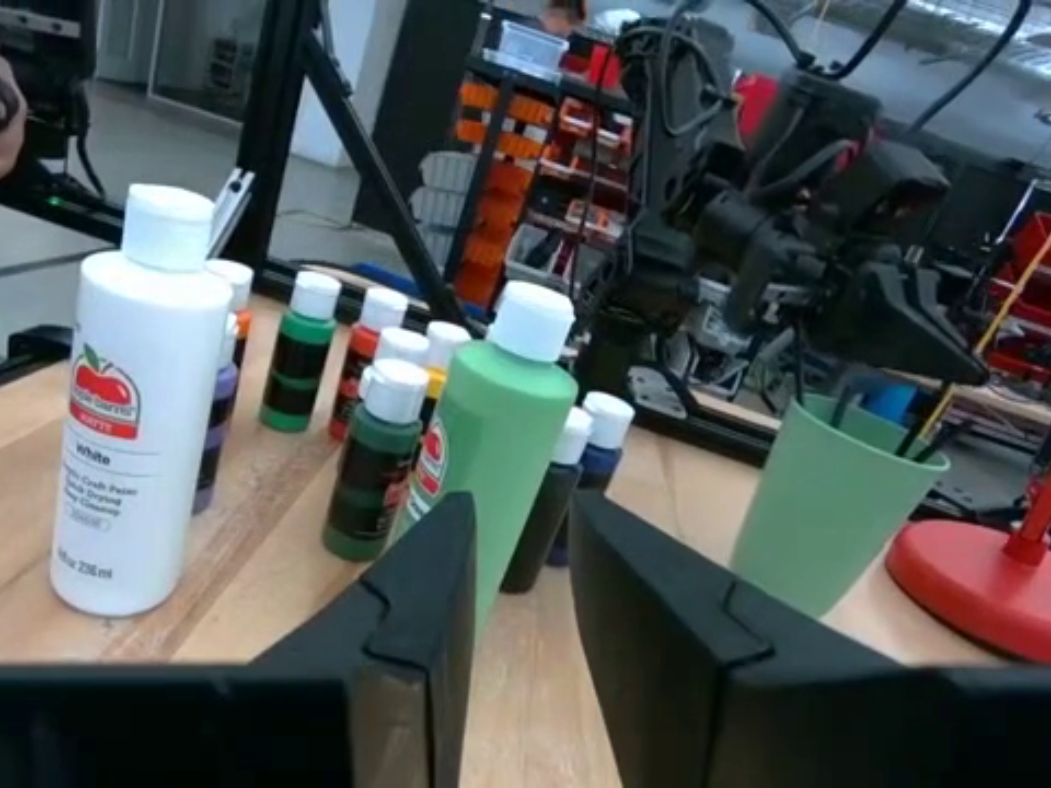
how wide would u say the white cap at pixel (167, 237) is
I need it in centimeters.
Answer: 2.7 cm
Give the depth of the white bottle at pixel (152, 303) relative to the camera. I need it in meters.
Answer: 0.224 m
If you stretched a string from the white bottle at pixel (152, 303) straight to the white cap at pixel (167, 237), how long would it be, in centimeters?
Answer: 2.2 cm
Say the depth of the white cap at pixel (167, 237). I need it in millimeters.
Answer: 226 mm
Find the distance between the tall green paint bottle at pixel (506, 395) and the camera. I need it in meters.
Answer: 0.248 m
